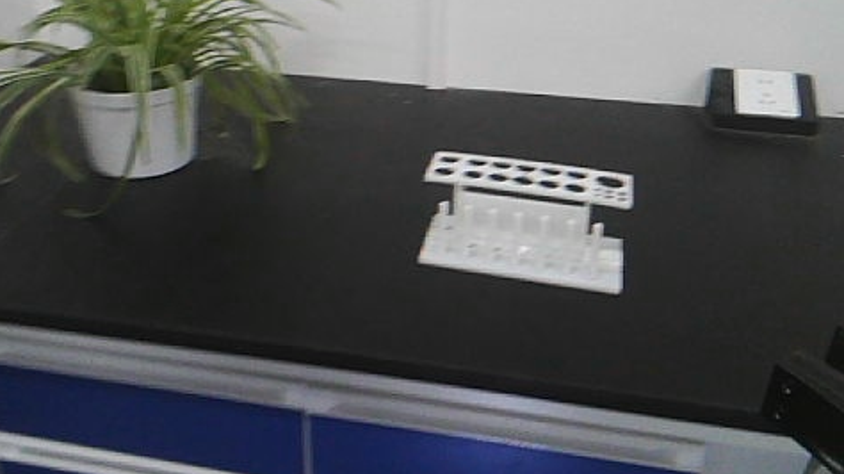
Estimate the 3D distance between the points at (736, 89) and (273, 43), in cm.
75.3
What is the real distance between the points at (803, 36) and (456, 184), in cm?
71.2
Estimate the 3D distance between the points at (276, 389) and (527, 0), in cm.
77.9
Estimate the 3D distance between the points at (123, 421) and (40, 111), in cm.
41.9
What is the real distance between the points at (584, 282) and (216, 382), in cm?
40.5
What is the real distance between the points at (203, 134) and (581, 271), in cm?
62.3
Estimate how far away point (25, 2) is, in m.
1.581
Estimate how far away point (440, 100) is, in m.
1.445
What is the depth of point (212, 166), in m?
1.214
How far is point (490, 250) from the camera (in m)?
0.969
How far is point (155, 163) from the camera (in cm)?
115.5
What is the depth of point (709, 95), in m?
1.346
